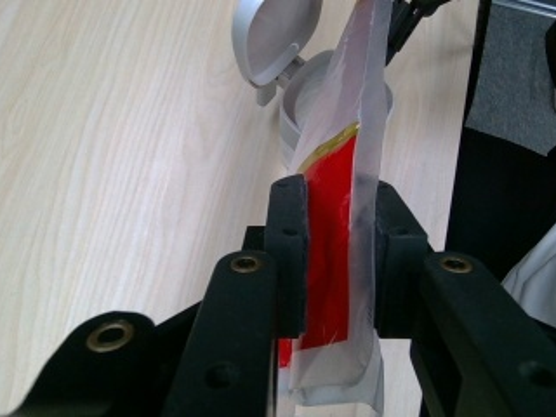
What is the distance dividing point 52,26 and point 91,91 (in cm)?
8.7

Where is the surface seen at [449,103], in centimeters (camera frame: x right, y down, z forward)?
(17.8, -10.9, 37.9)

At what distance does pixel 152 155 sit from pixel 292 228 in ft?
1.040

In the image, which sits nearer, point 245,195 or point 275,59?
point 275,59

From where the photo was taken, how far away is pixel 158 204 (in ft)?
1.189

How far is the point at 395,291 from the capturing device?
0.085m

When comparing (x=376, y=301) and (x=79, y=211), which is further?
(x=79, y=211)

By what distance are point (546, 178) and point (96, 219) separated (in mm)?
502

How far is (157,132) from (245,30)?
199 mm

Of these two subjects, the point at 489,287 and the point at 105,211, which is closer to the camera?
the point at 489,287

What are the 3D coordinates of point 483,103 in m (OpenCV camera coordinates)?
(0.593, -0.303, 1.043)

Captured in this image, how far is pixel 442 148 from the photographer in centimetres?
36.9

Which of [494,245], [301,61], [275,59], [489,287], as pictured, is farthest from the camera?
[494,245]

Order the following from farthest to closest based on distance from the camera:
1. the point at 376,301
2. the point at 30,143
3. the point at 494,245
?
the point at 494,245
the point at 30,143
the point at 376,301

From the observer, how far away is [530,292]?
0.352 metres

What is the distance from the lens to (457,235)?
430 mm

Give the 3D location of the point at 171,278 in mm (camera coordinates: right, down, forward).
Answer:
(-96, 63, 347)

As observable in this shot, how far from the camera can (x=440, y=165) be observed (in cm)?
36.5

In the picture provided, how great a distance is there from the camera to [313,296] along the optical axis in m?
0.098

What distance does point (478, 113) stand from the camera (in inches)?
40.77

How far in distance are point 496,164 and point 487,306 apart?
456mm

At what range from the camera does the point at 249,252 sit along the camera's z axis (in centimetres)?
8.0

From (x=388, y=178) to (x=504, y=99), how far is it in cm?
92.2
